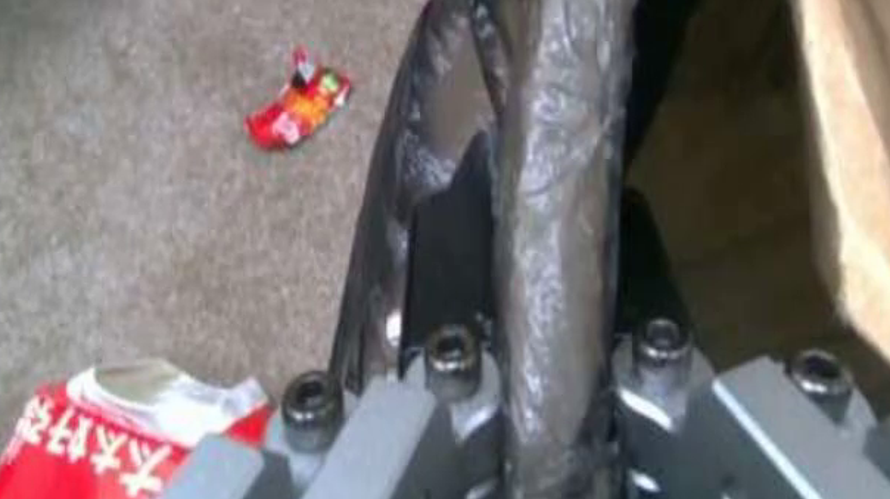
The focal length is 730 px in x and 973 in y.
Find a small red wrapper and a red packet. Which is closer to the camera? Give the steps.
Small red wrapper: at (299, 109), depth: about 52.6 cm
Red packet: at (111, 471), depth: about 37.0 cm
Depths: 37.0 < 52.6
Answer: red packet
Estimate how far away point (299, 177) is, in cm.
49.5
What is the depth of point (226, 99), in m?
0.533
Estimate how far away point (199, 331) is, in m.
0.431
